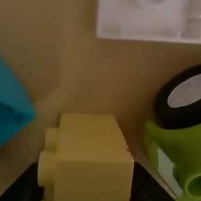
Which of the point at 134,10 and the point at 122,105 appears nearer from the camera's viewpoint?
the point at 134,10

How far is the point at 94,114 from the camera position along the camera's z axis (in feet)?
0.315

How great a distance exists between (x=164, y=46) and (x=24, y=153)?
0.066 meters

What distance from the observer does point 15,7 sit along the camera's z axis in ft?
0.268

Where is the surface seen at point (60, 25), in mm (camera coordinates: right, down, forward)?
(-14, -25, 85)

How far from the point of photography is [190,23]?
7.8 centimetres

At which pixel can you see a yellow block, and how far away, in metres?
(92, 177), 0.066 metres

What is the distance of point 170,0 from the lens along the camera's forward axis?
7.6cm

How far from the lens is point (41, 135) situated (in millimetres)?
97

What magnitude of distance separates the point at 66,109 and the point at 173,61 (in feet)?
0.140

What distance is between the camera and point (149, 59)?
3.61 inches

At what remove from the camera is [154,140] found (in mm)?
86

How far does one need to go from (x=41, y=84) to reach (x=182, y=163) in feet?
0.174

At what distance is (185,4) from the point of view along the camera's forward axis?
77 millimetres

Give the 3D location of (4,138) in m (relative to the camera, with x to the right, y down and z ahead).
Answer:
(-0.031, 0.012, 0.081)

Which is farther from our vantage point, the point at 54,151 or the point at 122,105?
the point at 122,105
